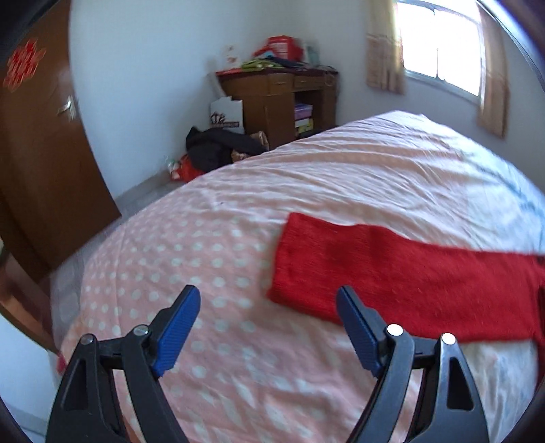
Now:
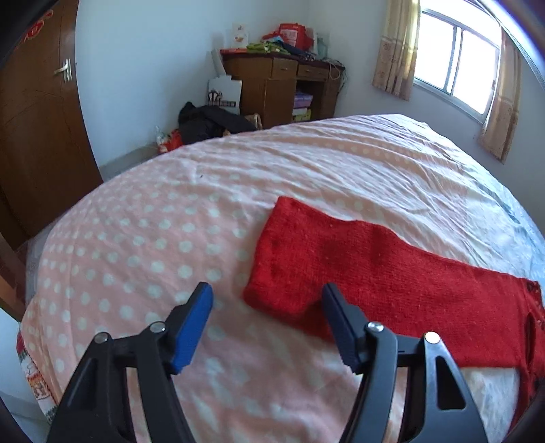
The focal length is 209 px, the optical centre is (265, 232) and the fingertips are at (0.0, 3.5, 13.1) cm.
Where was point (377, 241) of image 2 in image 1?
[376, 240]
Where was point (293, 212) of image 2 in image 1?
[302, 224]
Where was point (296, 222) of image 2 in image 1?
[305, 232]
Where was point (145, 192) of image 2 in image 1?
[174, 221]
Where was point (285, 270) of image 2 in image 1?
[299, 271]
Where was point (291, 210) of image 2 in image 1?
[299, 223]
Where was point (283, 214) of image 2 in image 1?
[293, 227]
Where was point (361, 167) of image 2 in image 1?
[360, 175]
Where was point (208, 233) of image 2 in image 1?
[234, 250]
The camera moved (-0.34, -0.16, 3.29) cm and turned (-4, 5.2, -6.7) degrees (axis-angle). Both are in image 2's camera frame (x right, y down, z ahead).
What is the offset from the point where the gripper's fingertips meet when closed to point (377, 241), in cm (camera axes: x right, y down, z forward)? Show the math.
Match in image 1: (376, 240)
Lens distortion: noticeable, but triangulation still works here
Without the rotation = (376, 240) rotated by (4, -5.2, 6.7) degrees = (352, 237)
Parallax in x = 352 − 377 = -25 px
Pixels from centre = 352 − 265 = 87 px
Depth = (focal length × move right − pixels from centre × move ahead) ÷ parallax = (209 × (-0.34) − 87 × 3.29) ÷ (-25) = (-71.06 − 286.23) ÷ (-25) = -357.29 ÷ (-25) = 14.3 cm
Right of the camera ≈ 8.5 cm
Down from the camera ≈ 0.7 cm
From the fingertips = (right, down, depth) − fingertips = (8.5, 0.7, 14.3) − (0.0, 3.5, 13.1) = (8.5, -2.8, 1.2) cm
Would the fingertips close on that exact spot? no
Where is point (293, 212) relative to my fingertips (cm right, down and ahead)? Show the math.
Match in image 1: (302, 224)
Lens distortion: small
Without the rotation = (302, 224) rotated by (4, -5.2, 6.7) degrees = (284, 213)
Parallax in x = 284 − 293 = -9 px, too small to triangulate
Depth by eye ≈ 14.8 cm
Right of the camera = (x − centre x) × depth ÷ focal length = (293 − 265) × 14.8 ÷ 209 = 2.0 cm
Down from the camera = (y − centre y) × depth ÷ focal length = (212 − 232) × 14.8 ÷ 209 = -1.4 cm
From the fingertips = (right, down, depth) − fingertips = (2.0, -1.4, 14.8) − (0.0, 3.5, 13.1) = (2.0, -4.9, 1.7) cm
Would the fingertips close on that exact spot? no
